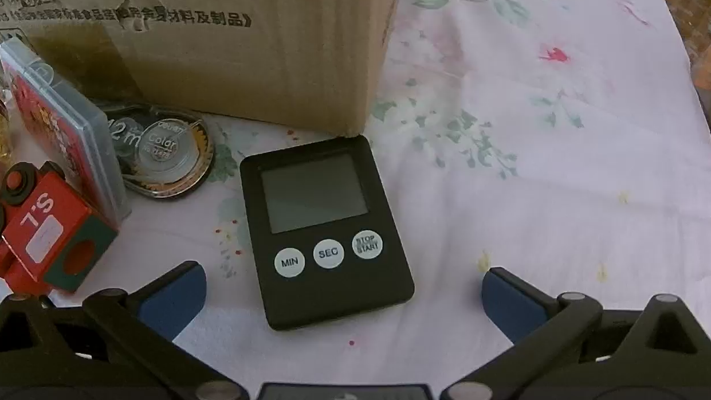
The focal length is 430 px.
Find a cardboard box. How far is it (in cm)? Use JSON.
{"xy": [187, 35], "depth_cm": 13.0}
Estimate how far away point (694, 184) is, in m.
0.172
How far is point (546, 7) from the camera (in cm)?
22.5
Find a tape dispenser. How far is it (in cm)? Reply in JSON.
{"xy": [165, 144], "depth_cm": 16.3}
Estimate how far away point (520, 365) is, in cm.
6.2
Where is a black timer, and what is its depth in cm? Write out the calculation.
Pixel: (325, 229)
Endpoints: (252, 246), (392, 217)
Size in the image = sqrt((392 - 252)^2 + (246 - 217)^2) = 143 px
Real size ≈ 5.1 cm
Depth = focal length * real size / size in the image = 430 * 5.1 / 143 = 15.3 cm
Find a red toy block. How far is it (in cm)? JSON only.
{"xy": [38, 229], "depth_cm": 12.6}
